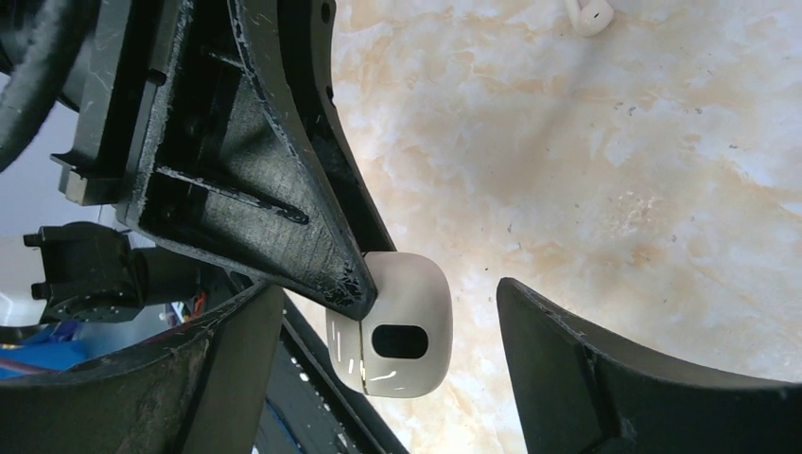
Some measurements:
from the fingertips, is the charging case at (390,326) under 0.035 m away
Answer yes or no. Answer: Yes.
